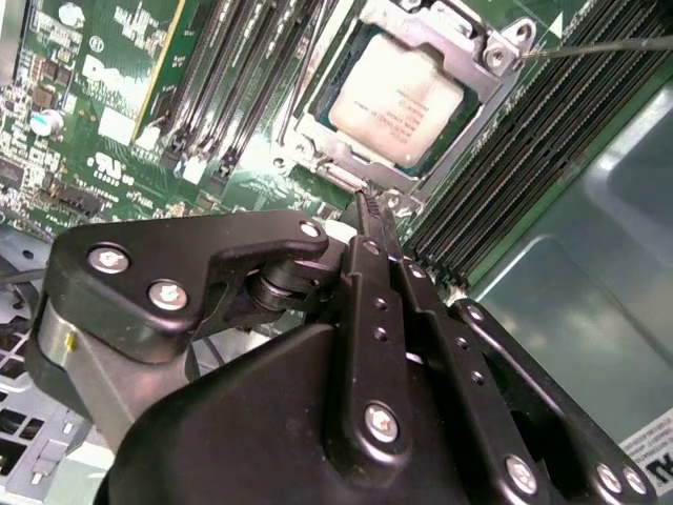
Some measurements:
how far is it the cpu at (399, 103) to the motherboard socket at (307, 133)
Reply in plain English. Answer: My estimate is 39 millimetres.
how far away is the surface at (398, 145) from the camera in this shot
Reply in plain English. Answer: It's roughly 174 millimetres from the lens.
Could you estimate how far the motherboard socket at (307, 133) is from the camera? Reply in plain English. Answer: Maybe 173 millimetres.
Which is at less depth: the surface at (632, 265) or the surface at (374, 427)? Reply in plain English. Answer: It's the surface at (374, 427).
